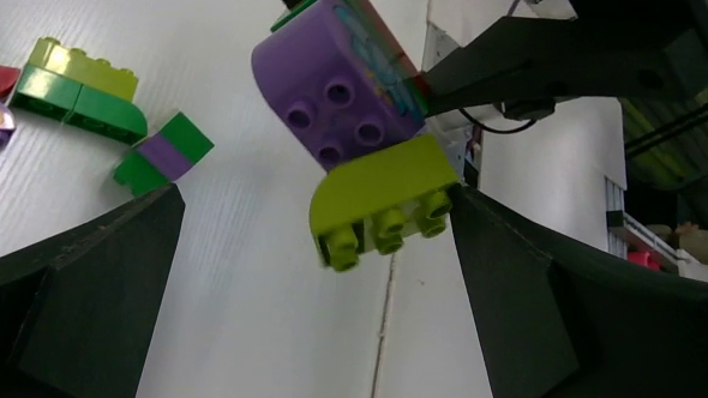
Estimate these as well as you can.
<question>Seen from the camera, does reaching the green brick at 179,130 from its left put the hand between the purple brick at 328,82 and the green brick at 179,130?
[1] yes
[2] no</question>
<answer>2</answer>
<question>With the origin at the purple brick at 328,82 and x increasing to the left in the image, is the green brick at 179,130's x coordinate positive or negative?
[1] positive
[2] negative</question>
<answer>1</answer>
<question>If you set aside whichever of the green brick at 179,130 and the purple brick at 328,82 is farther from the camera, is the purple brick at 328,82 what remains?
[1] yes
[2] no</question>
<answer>1</answer>
